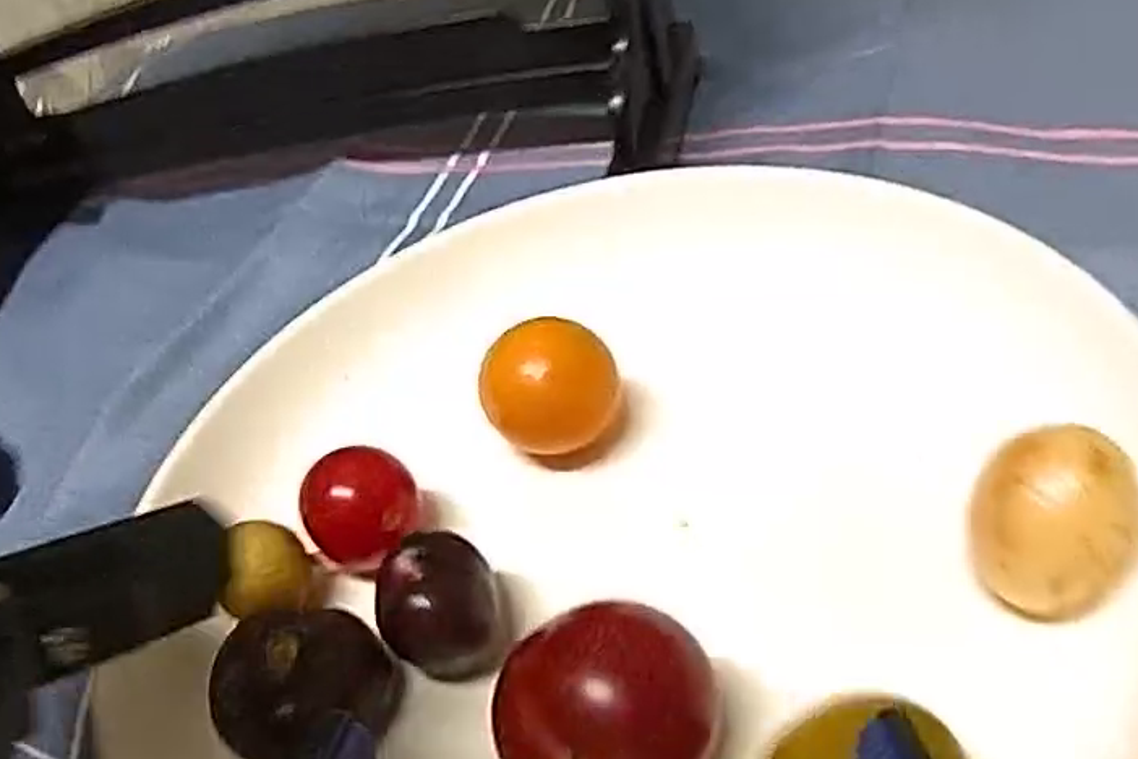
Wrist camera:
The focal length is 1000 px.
Which way should the camera turn, left or right, for the white plate seen at 827,347 to leave the frame before whatever is at the centre of the current view does?

left

For the shortest reach from an image edge to the white plate seen at 827,347, should the arm enter from the right or left edge?

right

